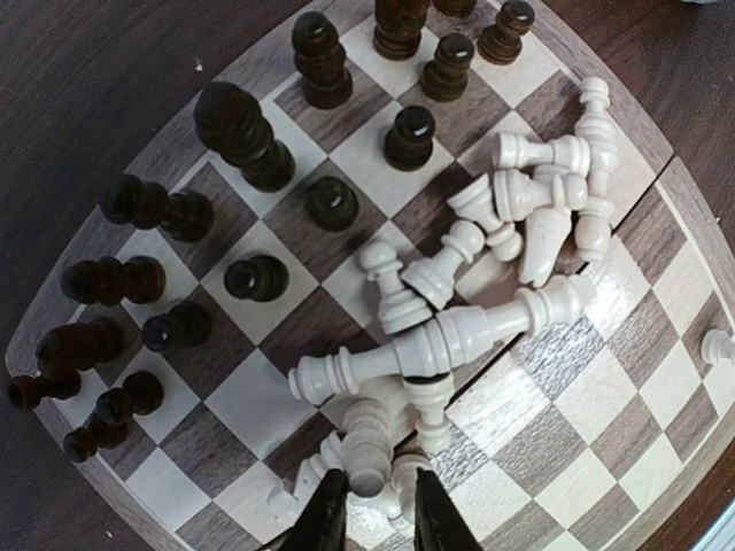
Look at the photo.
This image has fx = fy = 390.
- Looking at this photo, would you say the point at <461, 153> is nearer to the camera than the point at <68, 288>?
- No
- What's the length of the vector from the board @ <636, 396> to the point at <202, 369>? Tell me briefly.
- I get 6.6in.
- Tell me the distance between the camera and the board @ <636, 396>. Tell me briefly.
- Roughly 5.1in from the viewpoint.
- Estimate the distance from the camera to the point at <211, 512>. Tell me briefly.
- The depth is 5.0in.
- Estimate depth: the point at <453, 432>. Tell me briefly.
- The depth is 5.0in.
